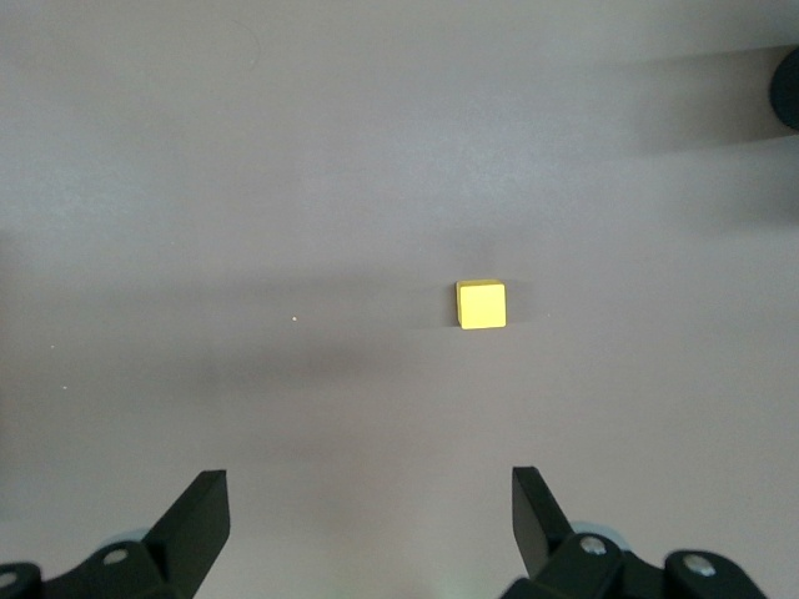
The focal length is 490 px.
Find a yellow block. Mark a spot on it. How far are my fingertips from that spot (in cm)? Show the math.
Where the fingertips would meet: pixel (370, 477), depth ≈ 16.4 cm
Yellow block: pixel (481, 298), depth ≈ 54.3 cm
Ahead = object depth - fingertip depth = 54.3 - 16.4 = 37.9 cm
Right of the fingertips ≈ 9.9 cm
Down from the fingertips ≈ -6.3 cm
Straight-line distance = √(ahead² + right² + down²) = √(37.9² + 9.9² + (-6.3)²) = 39.7 cm
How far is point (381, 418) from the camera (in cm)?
61.9
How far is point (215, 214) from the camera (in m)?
0.576
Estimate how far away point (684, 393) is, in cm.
60.5
